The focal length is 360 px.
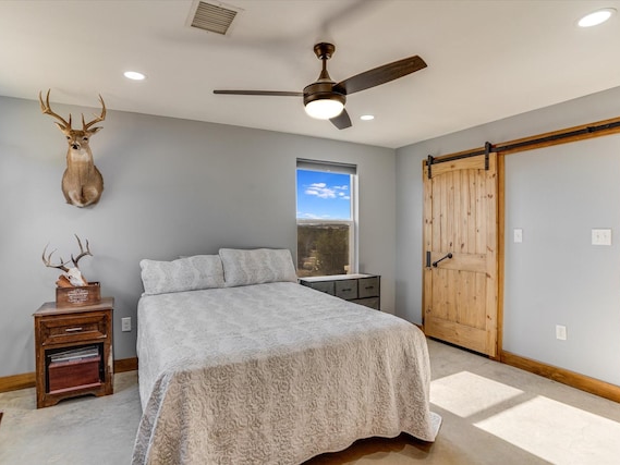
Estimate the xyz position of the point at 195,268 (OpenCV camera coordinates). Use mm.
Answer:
(-1062, 334, 3327)

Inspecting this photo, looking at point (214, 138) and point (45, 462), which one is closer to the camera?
point (45, 462)

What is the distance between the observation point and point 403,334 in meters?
2.16

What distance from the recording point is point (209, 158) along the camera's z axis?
378 cm

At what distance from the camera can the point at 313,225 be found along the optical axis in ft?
14.5

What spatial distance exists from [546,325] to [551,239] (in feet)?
2.61

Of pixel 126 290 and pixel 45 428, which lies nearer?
pixel 45 428

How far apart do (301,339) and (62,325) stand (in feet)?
6.58

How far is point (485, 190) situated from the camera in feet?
12.3

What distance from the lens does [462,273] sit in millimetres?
4022

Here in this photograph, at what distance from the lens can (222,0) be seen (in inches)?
68.6

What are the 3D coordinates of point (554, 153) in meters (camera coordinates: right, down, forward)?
(2.19, -0.72, 3.20)

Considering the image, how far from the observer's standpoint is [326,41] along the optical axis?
2118 millimetres

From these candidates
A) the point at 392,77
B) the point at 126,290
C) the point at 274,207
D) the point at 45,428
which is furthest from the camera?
the point at 274,207

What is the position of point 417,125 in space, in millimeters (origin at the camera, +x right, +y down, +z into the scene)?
(1177, -1164, 3887)

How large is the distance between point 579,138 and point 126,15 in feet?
11.3

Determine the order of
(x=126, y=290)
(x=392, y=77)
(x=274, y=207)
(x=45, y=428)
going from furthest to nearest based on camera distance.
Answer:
(x=274, y=207)
(x=126, y=290)
(x=45, y=428)
(x=392, y=77)

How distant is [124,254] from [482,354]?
149 inches

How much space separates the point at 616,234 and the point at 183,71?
3.51 metres

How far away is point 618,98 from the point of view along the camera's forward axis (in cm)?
276

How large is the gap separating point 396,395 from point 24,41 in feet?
10.0

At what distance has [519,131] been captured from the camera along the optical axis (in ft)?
11.4

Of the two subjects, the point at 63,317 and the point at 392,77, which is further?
the point at 63,317
